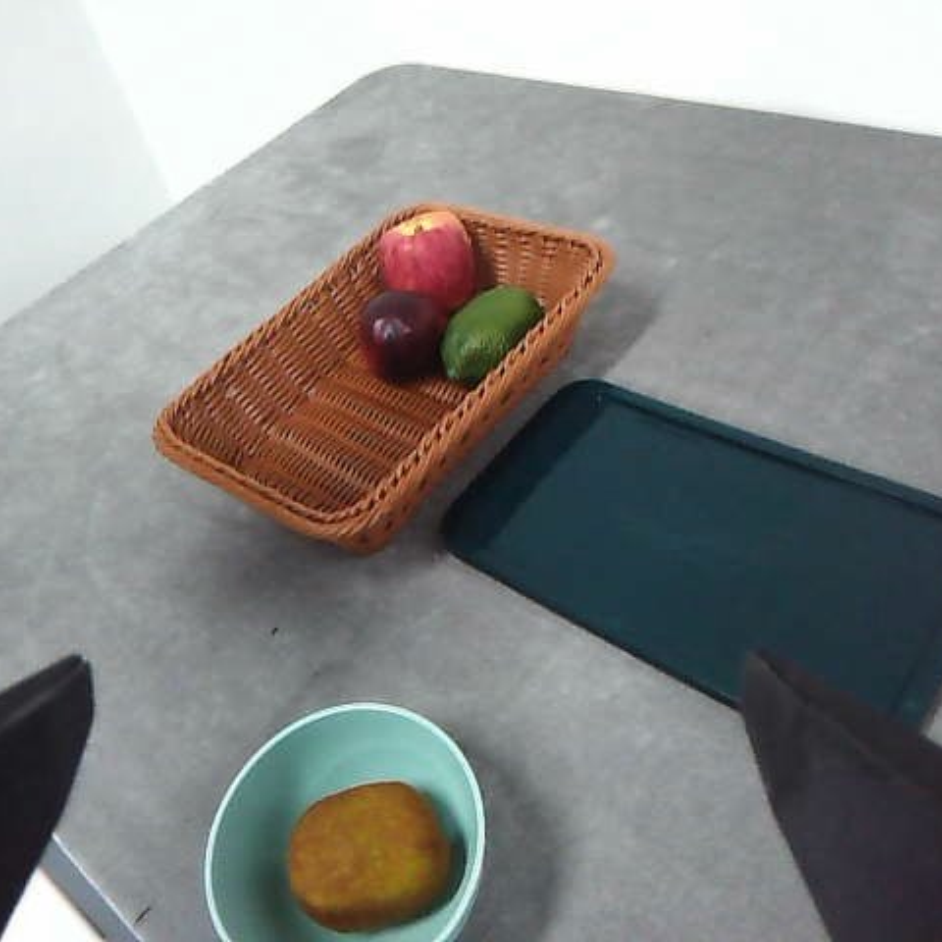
The span of the green fruit located at (487, 330) along its longest direction is eight centimetres.
distance from the red apple located at (428, 256) to the dark red fruit located at (401, 334) is roughly seven centimetres
The flat dark green tray is at a depth of forty-nine centimetres.
The actual distance between the green fruit located at (487, 330) and the flat dark green tray located at (715, 540) is close to nineteen centimetres.
